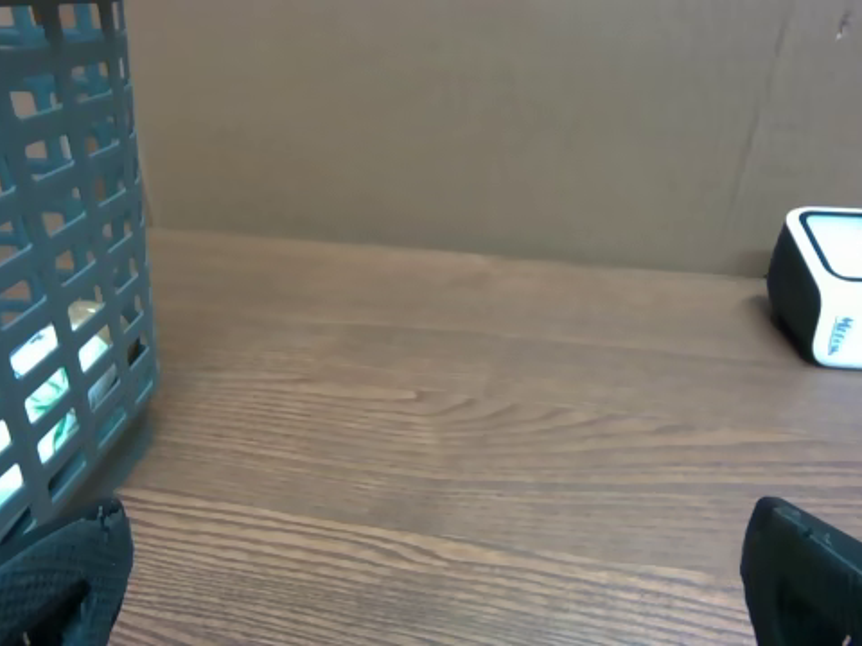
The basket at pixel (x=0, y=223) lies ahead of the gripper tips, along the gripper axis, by 127 millimetres.
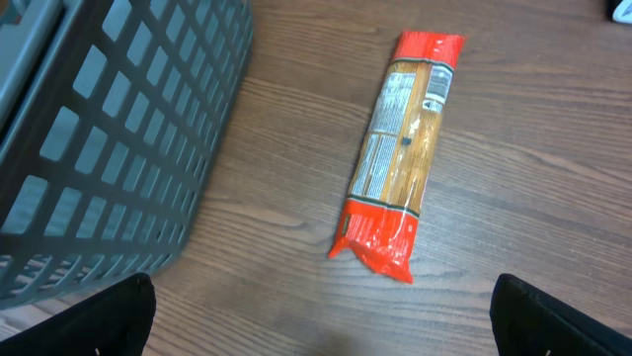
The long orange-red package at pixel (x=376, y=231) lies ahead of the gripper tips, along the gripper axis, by 198 millimetres.
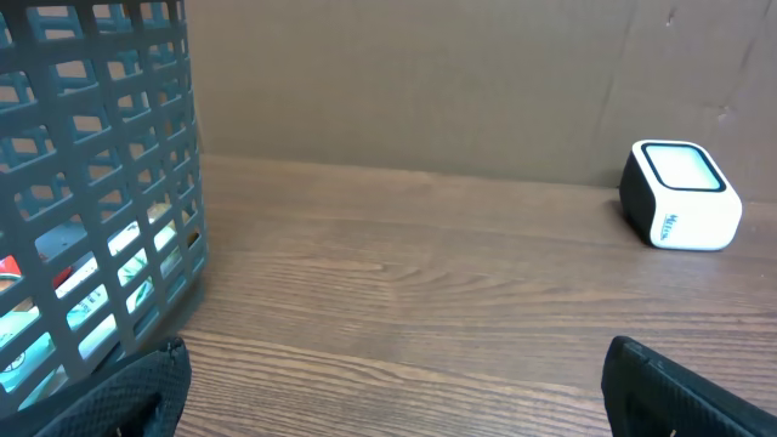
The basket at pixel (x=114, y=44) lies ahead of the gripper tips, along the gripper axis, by 154 millimetres.
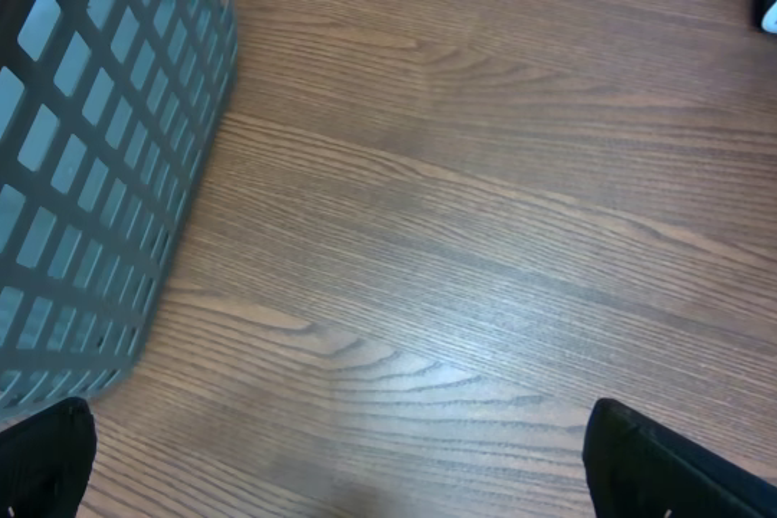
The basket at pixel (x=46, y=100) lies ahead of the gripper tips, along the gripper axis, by 122 millimetres.
